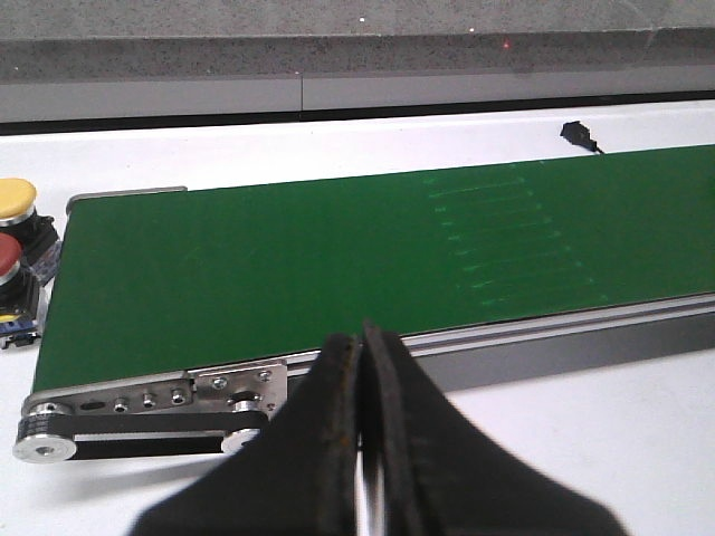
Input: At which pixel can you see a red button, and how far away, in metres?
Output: (7, 267), 0.334 m
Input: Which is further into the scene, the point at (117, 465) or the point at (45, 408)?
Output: The point at (117, 465) lies farther out.
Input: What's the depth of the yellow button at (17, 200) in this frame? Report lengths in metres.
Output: Maybe 0.372 m.
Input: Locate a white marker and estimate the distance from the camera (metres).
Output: I can't answer that: there isn't a white marker in the photo.
